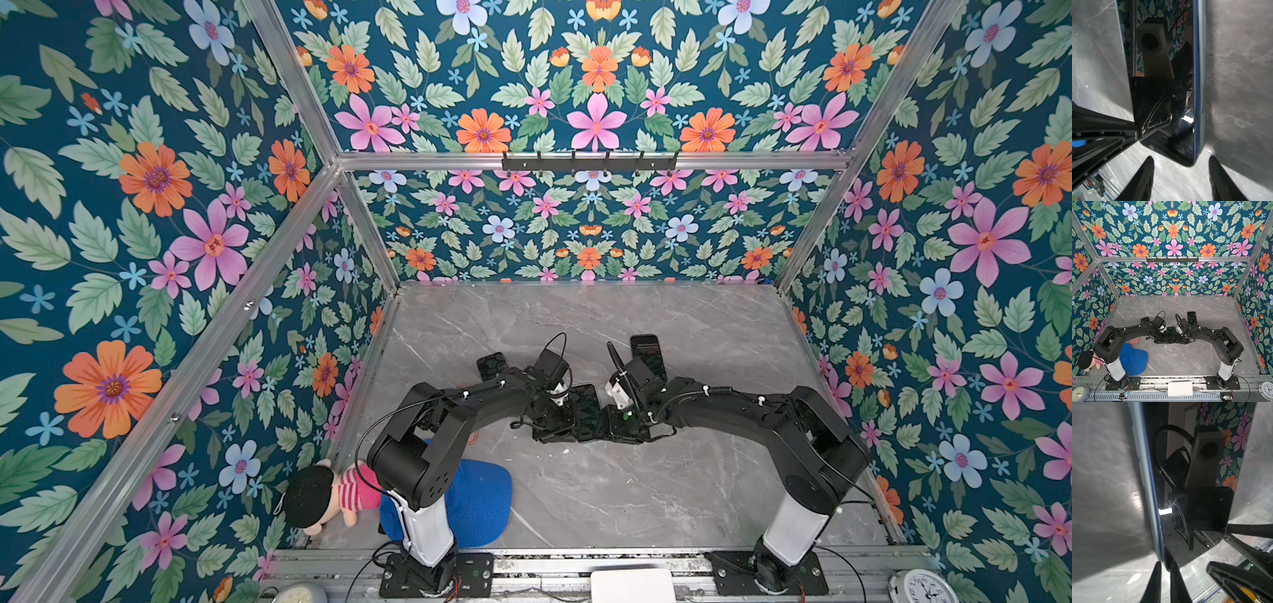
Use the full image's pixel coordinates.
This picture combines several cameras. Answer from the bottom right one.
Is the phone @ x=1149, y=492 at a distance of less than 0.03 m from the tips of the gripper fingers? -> no
